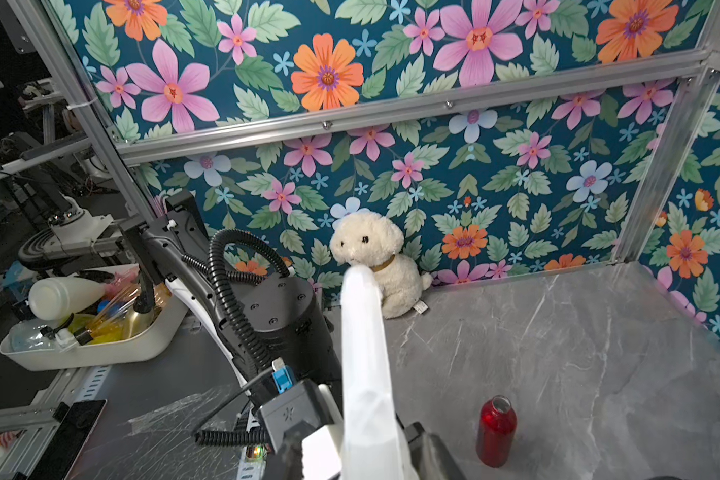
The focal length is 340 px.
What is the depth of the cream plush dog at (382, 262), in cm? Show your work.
Actual size ~ 22.5 cm
Opposite edges: (345, 217), (415, 302)
Size in pixels = sqrt((415 - 345)**2 + (302 - 217)**2) = 110 px
Distance = focal length * actual size / size in pixels = 340 * 22.5 / 110 = 69.5 cm
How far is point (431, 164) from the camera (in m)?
0.666
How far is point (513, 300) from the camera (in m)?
0.738
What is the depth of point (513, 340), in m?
0.666
